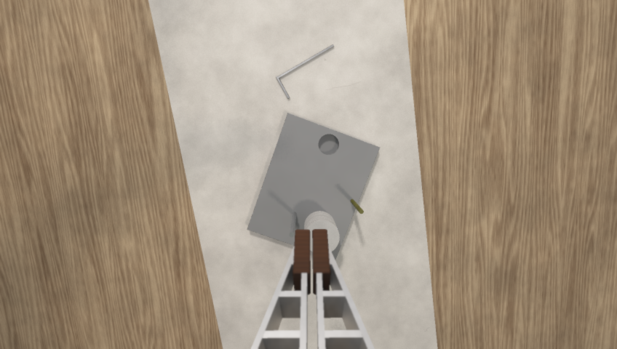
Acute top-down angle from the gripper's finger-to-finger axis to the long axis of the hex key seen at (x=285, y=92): 29 degrees
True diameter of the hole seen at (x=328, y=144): 2.3 cm
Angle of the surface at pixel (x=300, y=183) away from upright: 90 degrees
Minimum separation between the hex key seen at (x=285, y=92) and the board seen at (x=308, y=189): 1.6 cm
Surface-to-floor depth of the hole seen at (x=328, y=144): 0.9 cm
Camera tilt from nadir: 7 degrees
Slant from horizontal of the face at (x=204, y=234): 0 degrees
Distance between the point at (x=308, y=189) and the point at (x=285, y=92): 10.8 cm
